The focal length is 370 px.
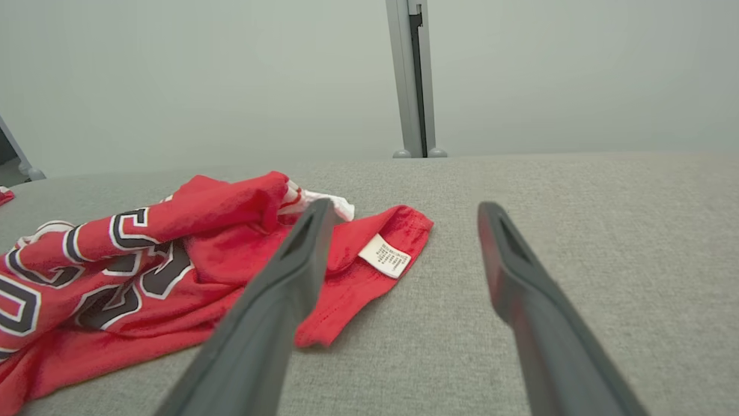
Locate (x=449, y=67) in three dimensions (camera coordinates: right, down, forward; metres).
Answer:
(0.137, -0.241, 0.609)

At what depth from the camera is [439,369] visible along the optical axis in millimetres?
188

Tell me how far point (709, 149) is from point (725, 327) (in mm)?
580

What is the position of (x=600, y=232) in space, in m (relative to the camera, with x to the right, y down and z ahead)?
(0.168, 0.018, 0.252)

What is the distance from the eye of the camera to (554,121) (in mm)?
610

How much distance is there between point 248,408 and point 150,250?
0.703 feet

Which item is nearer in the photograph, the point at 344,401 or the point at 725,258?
the point at 344,401

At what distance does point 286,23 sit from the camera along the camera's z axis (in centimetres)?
63.5

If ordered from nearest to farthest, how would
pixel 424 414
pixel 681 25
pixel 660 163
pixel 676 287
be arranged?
pixel 424 414, pixel 676 287, pixel 660 163, pixel 681 25

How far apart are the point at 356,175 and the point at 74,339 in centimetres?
25.5

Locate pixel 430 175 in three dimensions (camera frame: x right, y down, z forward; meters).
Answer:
(0.063, -0.034, 0.371)

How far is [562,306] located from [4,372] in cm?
28.4

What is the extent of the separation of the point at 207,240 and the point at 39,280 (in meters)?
0.095

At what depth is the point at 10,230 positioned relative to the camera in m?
0.411

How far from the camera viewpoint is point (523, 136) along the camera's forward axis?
0.640 metres

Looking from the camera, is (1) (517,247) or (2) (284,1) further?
(2) (284,1)

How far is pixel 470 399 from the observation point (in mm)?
172

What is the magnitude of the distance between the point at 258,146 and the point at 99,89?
35.8 centimetres

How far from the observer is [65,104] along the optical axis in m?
0.850

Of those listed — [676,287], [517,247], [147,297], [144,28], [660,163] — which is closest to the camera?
[517,247]

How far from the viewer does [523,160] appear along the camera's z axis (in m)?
0.380

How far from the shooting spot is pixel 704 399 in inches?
5.94

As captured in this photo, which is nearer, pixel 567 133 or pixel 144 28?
pixel 567 133
